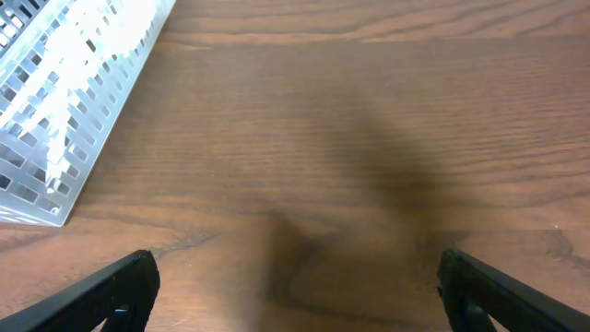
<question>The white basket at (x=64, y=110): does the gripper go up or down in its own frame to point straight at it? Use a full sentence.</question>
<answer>In the gripper's frame, the vertical direction toward the white basket at (x=64, y=110) is up.</answer>
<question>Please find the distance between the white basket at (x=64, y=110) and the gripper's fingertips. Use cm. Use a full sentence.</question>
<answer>Right now, the white basket at (x=64, y=110) is 19.3 cm from the gripper tips.</answer>
